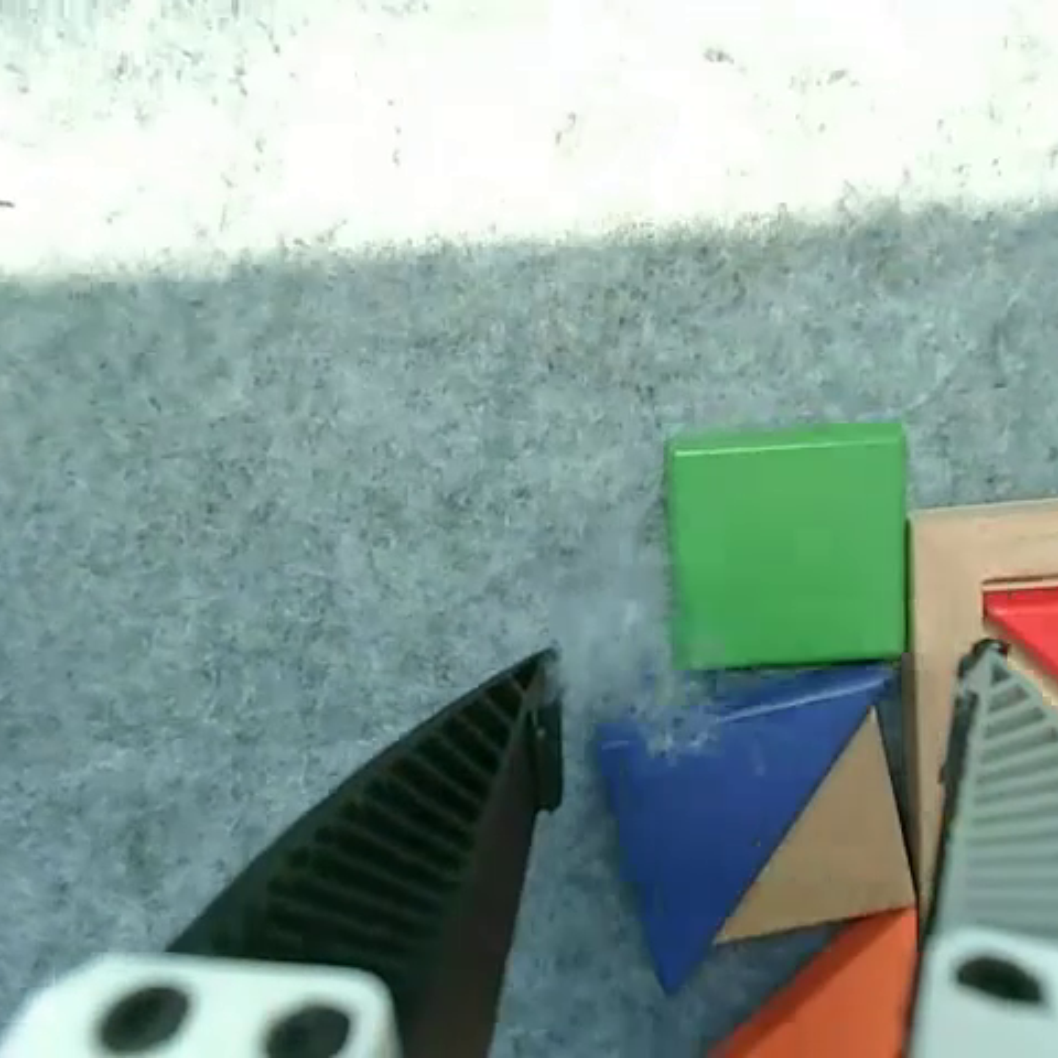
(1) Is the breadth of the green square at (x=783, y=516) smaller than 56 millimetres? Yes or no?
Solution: yes
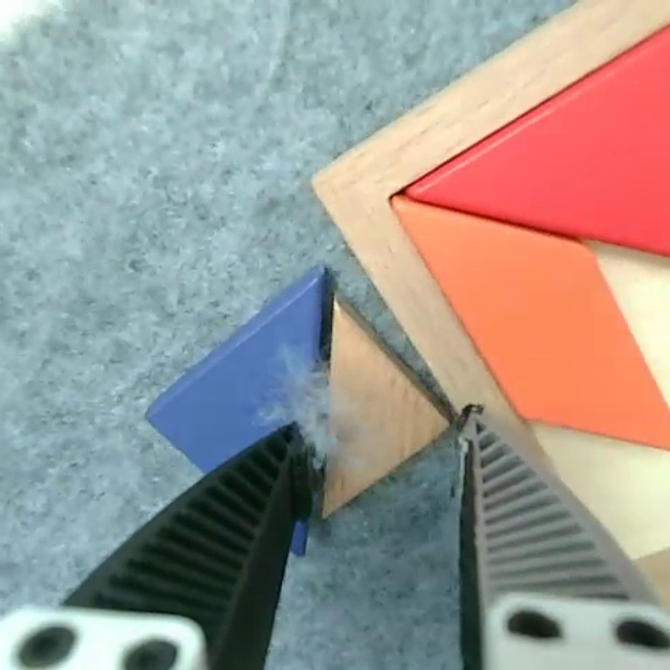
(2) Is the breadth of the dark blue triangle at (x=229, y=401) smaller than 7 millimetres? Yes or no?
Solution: no
